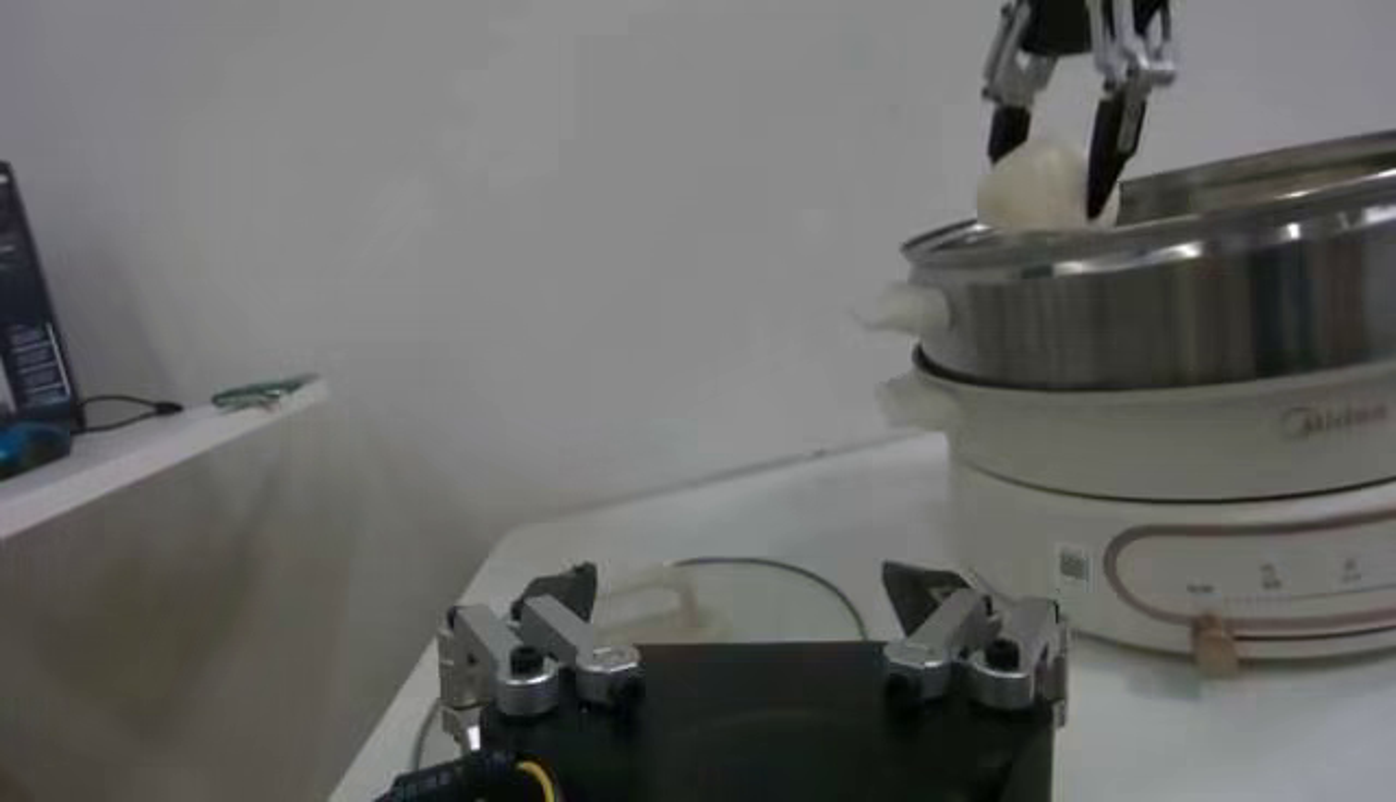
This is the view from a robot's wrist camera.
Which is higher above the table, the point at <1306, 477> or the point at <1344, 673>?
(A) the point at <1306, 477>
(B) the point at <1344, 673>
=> A
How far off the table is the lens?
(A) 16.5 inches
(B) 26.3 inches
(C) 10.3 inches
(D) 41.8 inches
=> C
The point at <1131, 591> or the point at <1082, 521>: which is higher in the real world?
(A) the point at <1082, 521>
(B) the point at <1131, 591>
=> A
